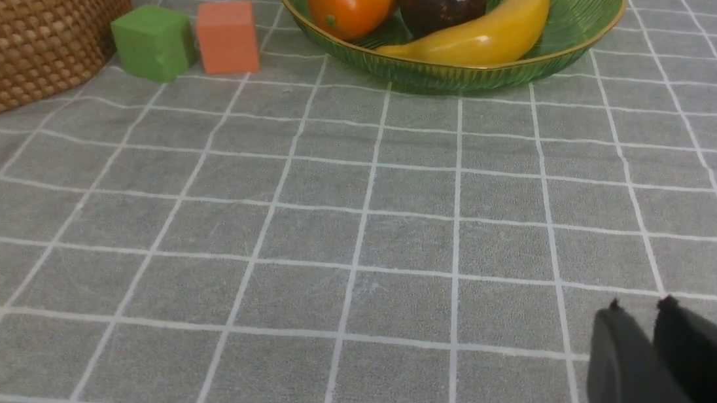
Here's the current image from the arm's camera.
> A vertical line starts at the photo's centre and slides sideways. To reach a side edge without ever crossing the orange cube located at <225, 26>, which way should it slide, right or left?
Right
> Which border of the image, right or left, is nearer to the green cube located at <152, 31>?
Left
